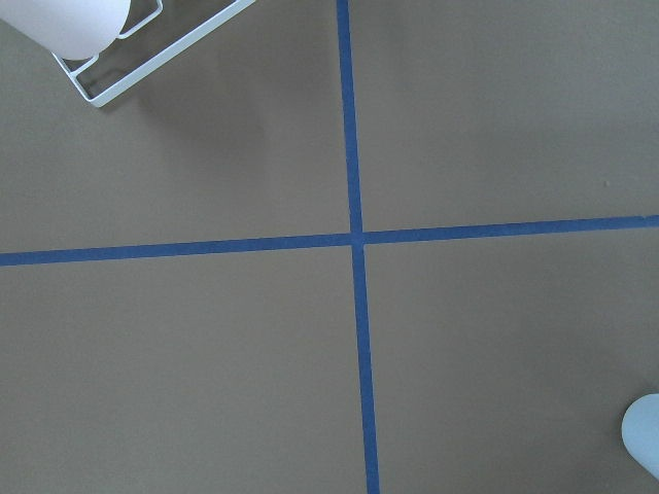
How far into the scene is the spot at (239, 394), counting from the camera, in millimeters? Roughly 381 millimeters from the viewpoint.
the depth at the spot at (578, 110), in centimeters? The spot at (578, 110) sits about 39.2 centimeters away.
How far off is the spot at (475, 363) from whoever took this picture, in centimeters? Its depth is about 38.3 centimeters.
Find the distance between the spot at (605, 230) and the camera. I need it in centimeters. 38.7 centimeters or so.
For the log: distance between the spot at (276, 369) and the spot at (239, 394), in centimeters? About 3.5 centimeters.
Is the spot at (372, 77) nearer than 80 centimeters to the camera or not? Yes
